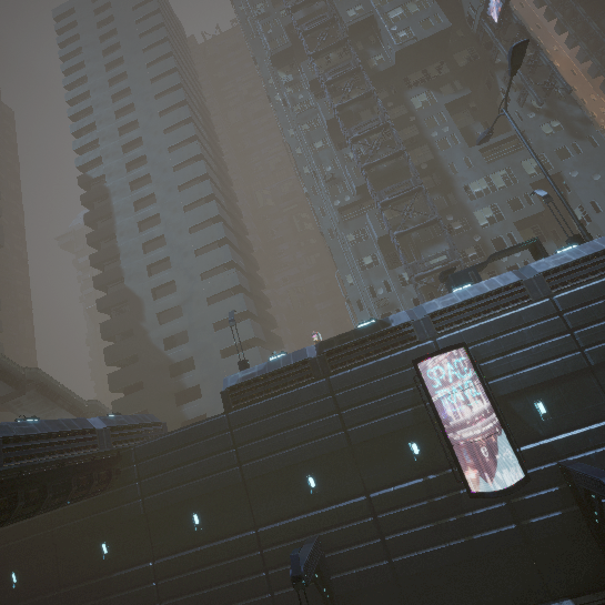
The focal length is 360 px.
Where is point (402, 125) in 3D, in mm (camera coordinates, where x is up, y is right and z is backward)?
(18797, 10677, -38367)

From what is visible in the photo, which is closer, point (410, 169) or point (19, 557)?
point (19, 557)

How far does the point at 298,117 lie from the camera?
41659mm

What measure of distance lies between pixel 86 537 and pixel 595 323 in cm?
2928

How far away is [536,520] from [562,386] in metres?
6.08

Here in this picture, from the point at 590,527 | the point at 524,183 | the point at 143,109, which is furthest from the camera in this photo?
the point at 143,109

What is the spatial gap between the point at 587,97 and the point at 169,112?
6750cm

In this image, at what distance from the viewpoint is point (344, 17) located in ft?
131

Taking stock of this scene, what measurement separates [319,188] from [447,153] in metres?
13.5

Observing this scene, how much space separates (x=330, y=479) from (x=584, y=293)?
15.6 m

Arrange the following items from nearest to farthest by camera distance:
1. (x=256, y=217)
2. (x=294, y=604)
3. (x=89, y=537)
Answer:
(x=294, y=604) → (x=89, y=537) → (x=256, y=217)

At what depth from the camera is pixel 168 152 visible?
146ft

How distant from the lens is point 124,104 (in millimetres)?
48301

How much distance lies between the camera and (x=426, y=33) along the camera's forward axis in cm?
3712

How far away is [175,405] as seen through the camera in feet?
117

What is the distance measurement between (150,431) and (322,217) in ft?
92.9

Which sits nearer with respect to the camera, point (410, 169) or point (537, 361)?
point (537, 361)

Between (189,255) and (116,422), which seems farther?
(189,255)

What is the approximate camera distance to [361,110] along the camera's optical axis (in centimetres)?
3824

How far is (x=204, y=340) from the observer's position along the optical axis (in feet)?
121

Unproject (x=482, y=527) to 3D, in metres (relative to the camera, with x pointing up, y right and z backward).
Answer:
(-10.18, 8.11, -15.81)

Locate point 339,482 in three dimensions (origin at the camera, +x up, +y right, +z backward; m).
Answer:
(-9.11, 1.86, -17.76)

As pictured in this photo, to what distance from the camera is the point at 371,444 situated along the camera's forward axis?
58.7 feet
